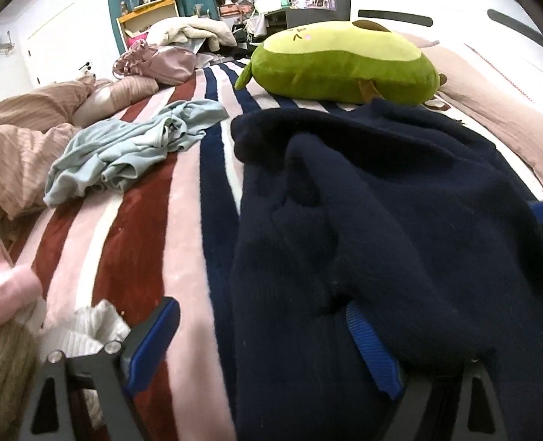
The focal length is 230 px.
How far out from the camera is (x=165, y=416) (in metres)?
0.09

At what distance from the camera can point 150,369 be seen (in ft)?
0.21

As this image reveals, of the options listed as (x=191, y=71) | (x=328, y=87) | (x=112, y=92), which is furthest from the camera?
(x=191, y=71)

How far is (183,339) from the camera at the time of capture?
12.1 centimetres

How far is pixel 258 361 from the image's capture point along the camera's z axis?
3.75 inches

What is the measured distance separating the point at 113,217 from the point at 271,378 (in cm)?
23.0

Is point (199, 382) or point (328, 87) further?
point (328, 87)

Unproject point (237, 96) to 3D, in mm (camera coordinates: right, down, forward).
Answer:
(-72, -278, 459)

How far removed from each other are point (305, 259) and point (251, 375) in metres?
0.07

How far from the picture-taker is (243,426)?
0.08m

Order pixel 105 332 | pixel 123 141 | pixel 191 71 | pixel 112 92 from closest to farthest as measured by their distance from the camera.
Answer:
pixel 105 332 → pixel 123 141 → pixel 112 92 → pixel 191 71

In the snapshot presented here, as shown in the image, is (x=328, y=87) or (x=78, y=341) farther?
(x=328, y=87)

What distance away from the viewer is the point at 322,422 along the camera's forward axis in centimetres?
7.1

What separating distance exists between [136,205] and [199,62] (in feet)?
5.25

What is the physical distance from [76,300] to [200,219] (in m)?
0.14

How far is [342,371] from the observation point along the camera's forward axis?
85 millimetres

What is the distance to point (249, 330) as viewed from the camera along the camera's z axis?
106mm

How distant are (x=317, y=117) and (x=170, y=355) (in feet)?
0.61

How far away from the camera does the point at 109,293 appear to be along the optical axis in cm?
14.6

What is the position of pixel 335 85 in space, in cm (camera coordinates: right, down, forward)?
(11.1, -23.2, 33.7)

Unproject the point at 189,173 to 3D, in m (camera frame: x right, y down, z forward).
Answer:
(-0.095, -0.056, 0.253)

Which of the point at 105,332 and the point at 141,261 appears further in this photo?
the point at 141,261

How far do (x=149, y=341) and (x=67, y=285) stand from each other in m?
0.17
